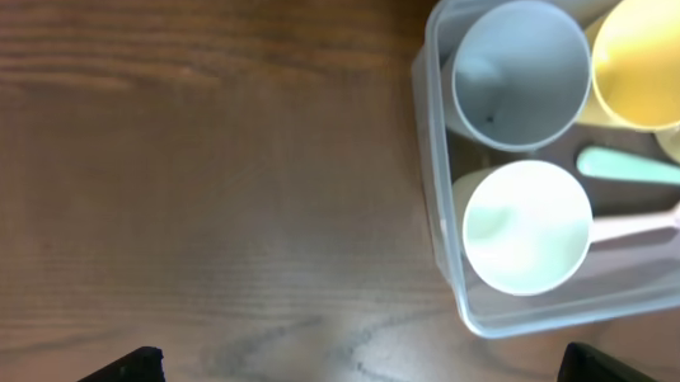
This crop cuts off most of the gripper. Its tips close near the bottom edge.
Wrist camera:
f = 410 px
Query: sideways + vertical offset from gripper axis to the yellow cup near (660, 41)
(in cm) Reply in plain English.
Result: In gripper coordinates, pointing the fingers straight at the yellow cup near (660, 41) calls for a shift of 17.9 centimeters right and 6.1 centimeters up.
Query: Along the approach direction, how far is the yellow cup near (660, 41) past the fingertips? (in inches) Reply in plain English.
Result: The forward distance from the fingertips along the gripper's pointing direction to the yellow cup near (660, 41) is 7.5 inches.
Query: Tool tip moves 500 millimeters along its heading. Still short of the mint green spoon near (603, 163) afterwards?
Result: no
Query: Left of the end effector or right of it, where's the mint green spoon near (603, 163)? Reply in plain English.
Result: To reach the mint green spoon near (603, 163), the hand has to go right.
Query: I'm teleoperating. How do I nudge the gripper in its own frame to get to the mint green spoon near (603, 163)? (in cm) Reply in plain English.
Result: Using the gripper's own axes, the move from the fingertips to the mint green spoon near (603, 163) is 18.7 centimeters right, 2.5 centimeters down and 22.5 centimeters forward.
